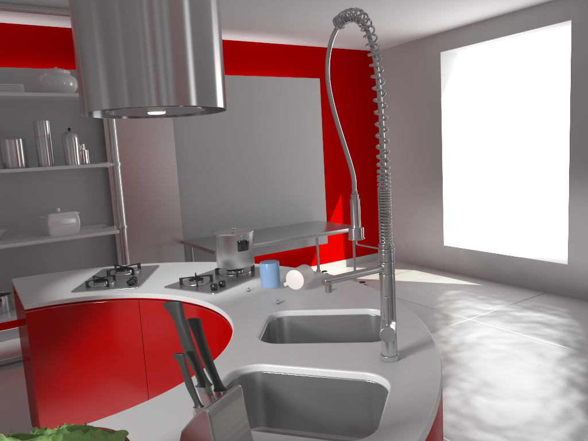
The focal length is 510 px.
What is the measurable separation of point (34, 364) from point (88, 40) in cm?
135

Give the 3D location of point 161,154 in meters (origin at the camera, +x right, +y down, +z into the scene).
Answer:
(-1.18, -0.58, 4.52)

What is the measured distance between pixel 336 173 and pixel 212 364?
5323mm

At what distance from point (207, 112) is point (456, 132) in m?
3.86

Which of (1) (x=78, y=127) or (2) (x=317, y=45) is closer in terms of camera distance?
(1) (x=78, y=127)

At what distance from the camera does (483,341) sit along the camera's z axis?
3.68m

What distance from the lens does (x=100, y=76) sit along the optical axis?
6.67ft

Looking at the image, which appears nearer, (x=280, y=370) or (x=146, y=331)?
(x=280, y=370)

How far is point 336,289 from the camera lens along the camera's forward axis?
2050 mm

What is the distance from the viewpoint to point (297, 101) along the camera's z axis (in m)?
5.34

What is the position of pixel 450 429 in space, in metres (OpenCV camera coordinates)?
(0.79, 1.06, 2.58)

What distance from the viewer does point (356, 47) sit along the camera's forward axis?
5.94 metres

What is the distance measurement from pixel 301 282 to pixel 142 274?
935mm

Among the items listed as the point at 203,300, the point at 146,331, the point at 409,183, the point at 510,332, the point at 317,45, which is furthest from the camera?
the point at 409,183

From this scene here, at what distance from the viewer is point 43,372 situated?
2149mm

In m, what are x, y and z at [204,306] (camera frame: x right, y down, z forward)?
(-0.36, 0.34, 2.02)

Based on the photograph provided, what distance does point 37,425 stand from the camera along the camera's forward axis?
2.29 metres

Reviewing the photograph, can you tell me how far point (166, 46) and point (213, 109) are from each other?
0.56 metres

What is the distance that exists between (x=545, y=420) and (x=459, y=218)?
3437mm

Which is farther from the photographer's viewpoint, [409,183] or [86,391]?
[409,183]

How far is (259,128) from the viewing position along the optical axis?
5.12m

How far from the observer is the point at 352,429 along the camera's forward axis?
4.29 feet

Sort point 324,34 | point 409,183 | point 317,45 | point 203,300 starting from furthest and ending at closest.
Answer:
point 409,183
point 317,45
point 324,34
point 203,300
